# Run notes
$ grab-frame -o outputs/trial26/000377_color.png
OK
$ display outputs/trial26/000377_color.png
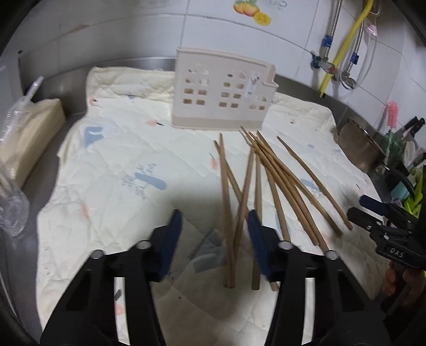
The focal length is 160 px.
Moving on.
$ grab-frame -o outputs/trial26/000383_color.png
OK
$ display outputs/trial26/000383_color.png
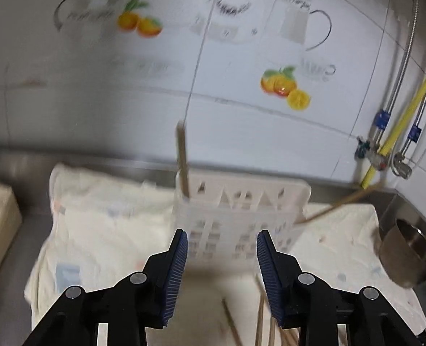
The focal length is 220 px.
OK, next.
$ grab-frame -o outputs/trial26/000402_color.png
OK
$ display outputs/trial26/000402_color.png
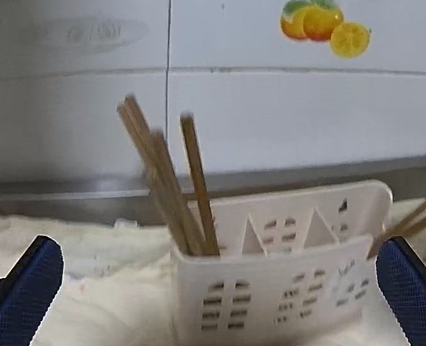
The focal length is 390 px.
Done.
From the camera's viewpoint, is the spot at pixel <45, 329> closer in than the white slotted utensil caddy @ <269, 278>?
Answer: no
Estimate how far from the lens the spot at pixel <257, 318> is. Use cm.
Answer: 31.0
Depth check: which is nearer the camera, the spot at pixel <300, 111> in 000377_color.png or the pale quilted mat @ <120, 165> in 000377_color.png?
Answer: pale quilted mat @ <120, 165> in 000377_color.png
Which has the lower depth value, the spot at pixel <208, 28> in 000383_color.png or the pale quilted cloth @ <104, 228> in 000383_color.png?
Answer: spot at pixel <208, 28> in 000383_color.png
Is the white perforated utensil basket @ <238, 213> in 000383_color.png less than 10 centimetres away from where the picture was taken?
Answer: no
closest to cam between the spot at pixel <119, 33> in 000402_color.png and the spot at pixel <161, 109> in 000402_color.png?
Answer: spot at pixel <119, 33> in 000402_color.png
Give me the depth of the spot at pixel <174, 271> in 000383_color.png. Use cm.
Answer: 8.9
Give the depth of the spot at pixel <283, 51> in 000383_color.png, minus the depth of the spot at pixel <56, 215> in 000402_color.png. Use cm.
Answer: -5.7
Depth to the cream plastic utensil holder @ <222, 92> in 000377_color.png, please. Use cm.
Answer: 25.2
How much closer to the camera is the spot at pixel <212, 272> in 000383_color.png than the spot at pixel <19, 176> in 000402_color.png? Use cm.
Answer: 5.8
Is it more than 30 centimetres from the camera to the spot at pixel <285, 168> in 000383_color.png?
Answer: yes
